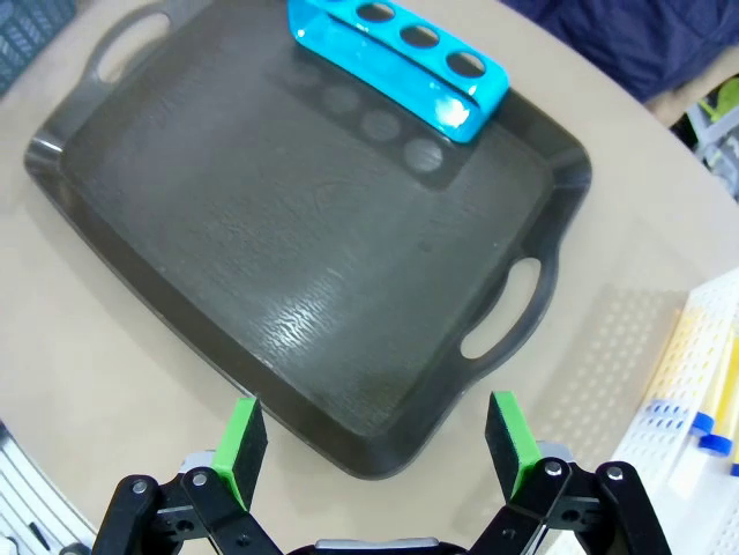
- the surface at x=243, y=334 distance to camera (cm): 26.9
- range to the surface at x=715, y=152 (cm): 120.1
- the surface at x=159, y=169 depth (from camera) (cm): 28.5
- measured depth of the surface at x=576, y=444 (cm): 27.1
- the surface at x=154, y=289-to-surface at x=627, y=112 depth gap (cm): 7.7
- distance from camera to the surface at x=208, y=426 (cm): 26.1
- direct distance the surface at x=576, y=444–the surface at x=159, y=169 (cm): 37.6
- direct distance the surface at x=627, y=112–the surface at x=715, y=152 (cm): 146.7
